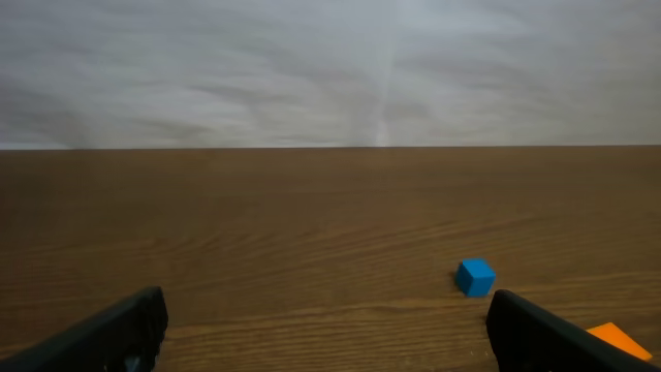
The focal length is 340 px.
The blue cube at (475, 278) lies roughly 28.9 cm from the fingertips.
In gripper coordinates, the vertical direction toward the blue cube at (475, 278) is down.
